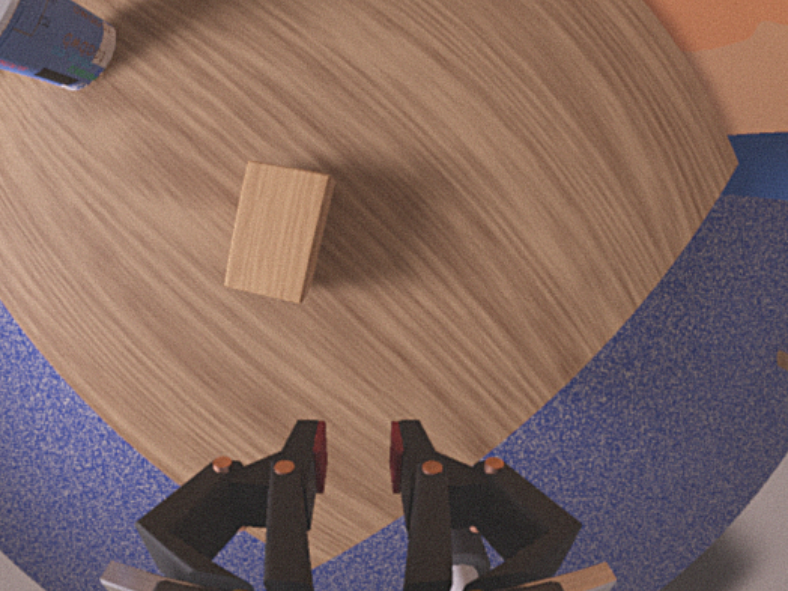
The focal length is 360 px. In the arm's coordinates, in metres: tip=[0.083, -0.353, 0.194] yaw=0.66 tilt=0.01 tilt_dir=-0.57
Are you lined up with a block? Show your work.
Block: at (278, 230)
Where the gripper would land: (357, 308)
Offset right in the image ≈ -0.044 m
Offset up in the image ≈ 0.057 m
Image right, in the arm's axes = (cos(yaw), sin(yaw)) = (cos(0.66), sin(0.66)) = (0.790, 0.613)
Image up, in the arm's axes = (-sin(yaw), cos(yaw)) = (-0.613, 0.790)
Move = offset right × image right + offset up × image up = -0.044 × (0.790, 0.613) + 0.057 × (-0.613, 0.790) = (-0.070, 0.018) m
Target = tip + move = (0.083, -0.353) + (-0.070, 0.018) = (0.013, -0.335) m
Distance to move = √((-0.070)² + 0.018²) = 0.072 m
Lined up (within 0.02 m)? 0.072 ≥ 0.02, so no
